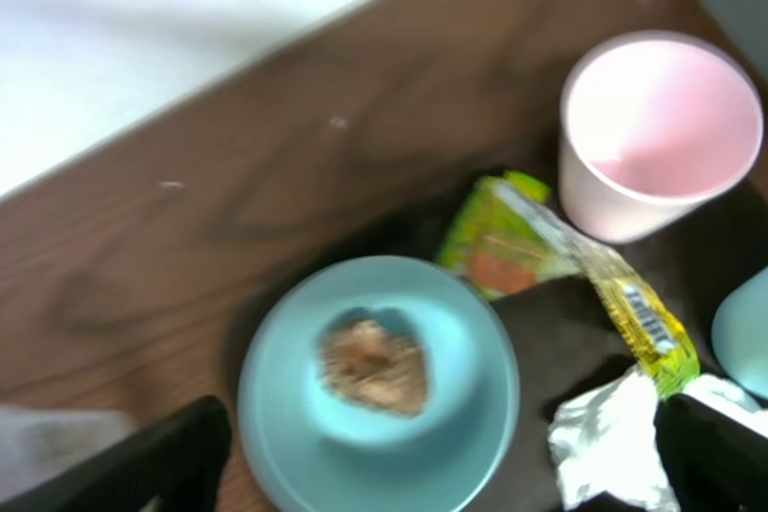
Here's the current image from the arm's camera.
Looking at a transparency of this image from the side where it reads correctly, is the white tissue to the left or right?
right

After the wrist spins the camera 360 degrees about its viewing axis, where does the white tissue appear, left or right?
right

